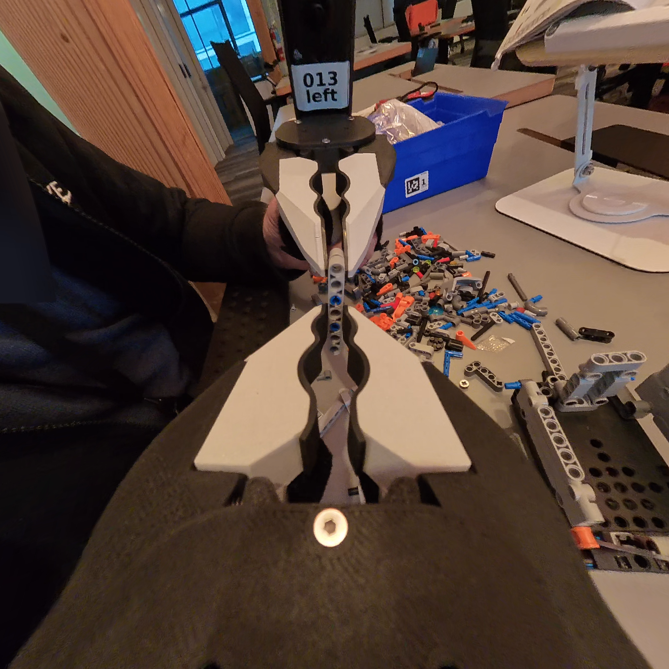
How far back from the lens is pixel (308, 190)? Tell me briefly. Its depth is about 162mm.
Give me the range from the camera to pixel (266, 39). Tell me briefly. The depth is 3749mm.
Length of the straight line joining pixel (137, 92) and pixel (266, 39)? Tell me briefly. About 4766mm apart.
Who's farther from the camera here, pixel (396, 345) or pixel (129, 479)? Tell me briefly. Farther: pixel (396, 345)
